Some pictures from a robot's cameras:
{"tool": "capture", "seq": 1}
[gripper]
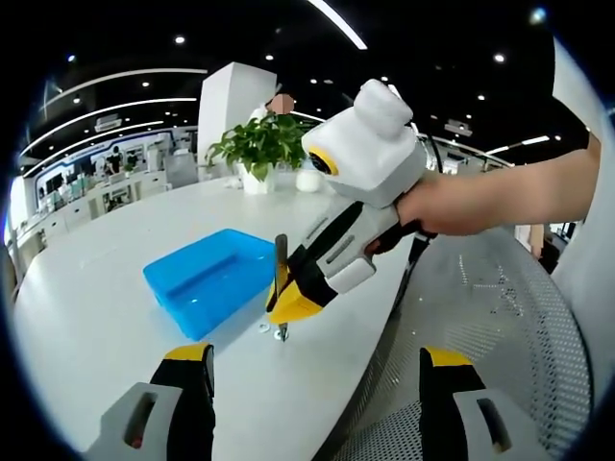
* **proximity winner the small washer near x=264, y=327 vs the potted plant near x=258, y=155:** the small washer
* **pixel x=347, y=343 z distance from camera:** 8 inches
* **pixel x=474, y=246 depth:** 8 inches
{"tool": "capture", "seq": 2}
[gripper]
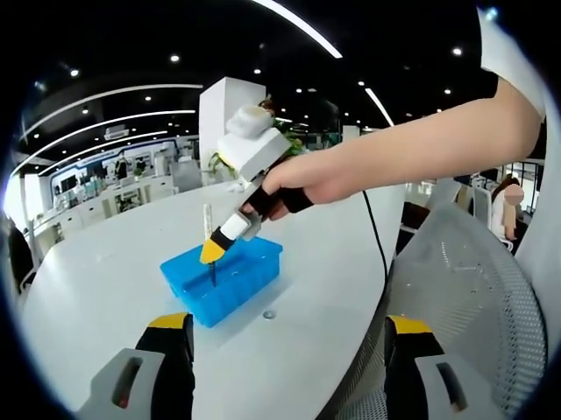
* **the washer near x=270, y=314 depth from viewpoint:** 9 inches
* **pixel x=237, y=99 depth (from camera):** 95 inches
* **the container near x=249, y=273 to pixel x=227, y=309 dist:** 2 inches
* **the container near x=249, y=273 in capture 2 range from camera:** 10 inches
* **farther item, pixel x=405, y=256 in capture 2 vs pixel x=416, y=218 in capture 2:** pixel x=416, y=218 in capture 2
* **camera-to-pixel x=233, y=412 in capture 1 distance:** 5 inches
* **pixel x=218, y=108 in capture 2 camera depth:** 94 inches
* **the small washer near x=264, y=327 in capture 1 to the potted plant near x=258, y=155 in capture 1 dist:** 24 inches
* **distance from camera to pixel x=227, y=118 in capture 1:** 86 inches
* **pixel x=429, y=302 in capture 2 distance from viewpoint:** 7 inches
